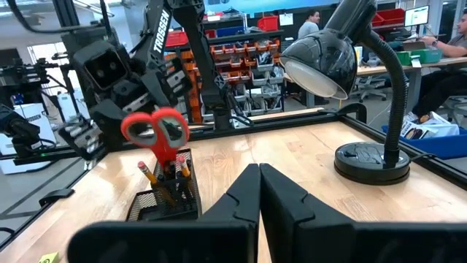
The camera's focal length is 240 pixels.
Input: If you had to nudge the black desk lamp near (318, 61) into the gripper's reach, which direction, right or left, in the camera frame would you nudge it?
Output: Left
Input: In a frame centered on the scissors with image x pointing right, is the x coordinate of the black desk lamp negative or positive?
Output: Positive
Input: Viewing the camera frame correctly, on which side of the gripper is the scissors, left or right?
Output: Left
